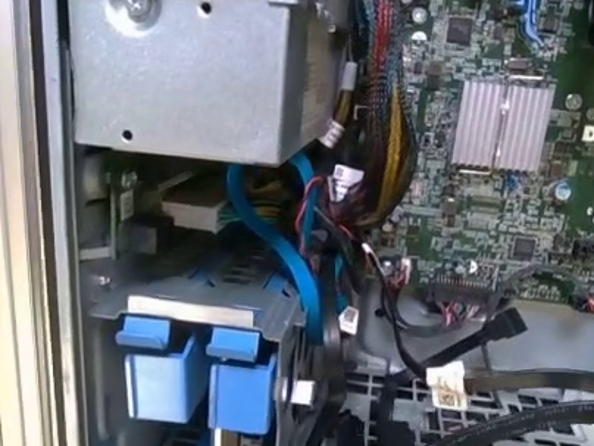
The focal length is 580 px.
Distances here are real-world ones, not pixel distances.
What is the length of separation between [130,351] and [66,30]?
104 mm

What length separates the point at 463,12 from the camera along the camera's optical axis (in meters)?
0.283

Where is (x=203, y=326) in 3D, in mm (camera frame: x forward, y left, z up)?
(213, 34, -38)

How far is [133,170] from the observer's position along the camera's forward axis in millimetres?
209

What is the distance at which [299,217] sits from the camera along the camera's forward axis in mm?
221

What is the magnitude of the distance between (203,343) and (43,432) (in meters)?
0.061

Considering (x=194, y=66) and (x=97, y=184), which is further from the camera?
(x=97, y=184)

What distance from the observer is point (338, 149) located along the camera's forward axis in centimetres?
30.1

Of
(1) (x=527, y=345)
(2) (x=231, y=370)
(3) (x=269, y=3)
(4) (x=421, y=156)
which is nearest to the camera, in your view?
(3) (x=269, y=3)

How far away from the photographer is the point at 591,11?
0.825ft

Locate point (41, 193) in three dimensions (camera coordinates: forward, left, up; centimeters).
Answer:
(17.9, 7.7, 0.9)

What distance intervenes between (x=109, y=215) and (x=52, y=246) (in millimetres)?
28

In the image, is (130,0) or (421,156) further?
(421,156)

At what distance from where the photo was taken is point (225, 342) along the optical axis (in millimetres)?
194

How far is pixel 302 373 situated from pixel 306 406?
1.7 centimetres

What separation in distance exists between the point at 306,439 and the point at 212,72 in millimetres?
160

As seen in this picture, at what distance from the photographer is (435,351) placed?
32.8 cm

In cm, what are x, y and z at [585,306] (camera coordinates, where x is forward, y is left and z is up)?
(29.4, -15.1, -4.4)

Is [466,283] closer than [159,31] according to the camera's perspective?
No

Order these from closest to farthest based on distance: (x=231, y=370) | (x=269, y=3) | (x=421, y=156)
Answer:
(x=269, y=3) → (x=231, y=370) → (x=421, y=156)

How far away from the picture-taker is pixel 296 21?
16.7 centimetres

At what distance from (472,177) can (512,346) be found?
10.8 cm

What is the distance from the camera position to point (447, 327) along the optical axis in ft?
1.032
